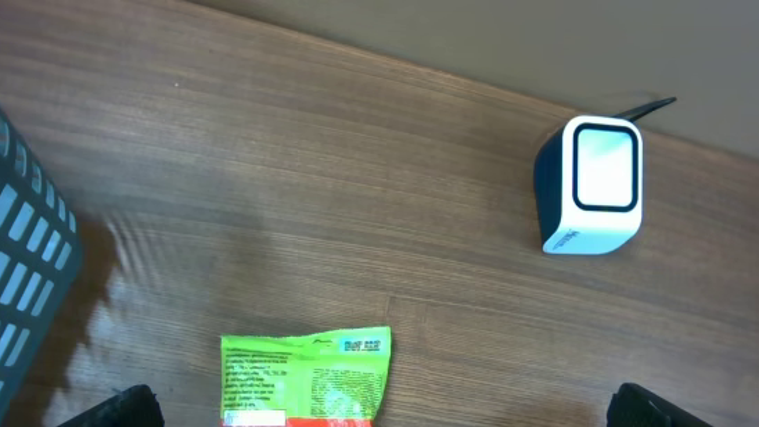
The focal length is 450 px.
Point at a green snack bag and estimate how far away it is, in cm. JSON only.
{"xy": [305, 381], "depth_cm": 36.3}
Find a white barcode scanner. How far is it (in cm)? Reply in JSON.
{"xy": [587, 164], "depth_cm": 42.8}
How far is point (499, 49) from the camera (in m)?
0.491
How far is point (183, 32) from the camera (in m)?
0.486
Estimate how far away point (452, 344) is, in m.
0.423
